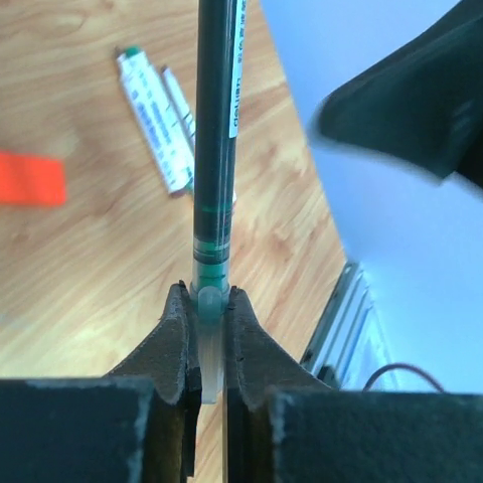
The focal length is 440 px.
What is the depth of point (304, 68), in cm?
56.0
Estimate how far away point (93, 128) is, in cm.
27.6
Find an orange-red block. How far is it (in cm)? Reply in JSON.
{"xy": [7, 178], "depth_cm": 21.2}
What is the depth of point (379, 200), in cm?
60.6
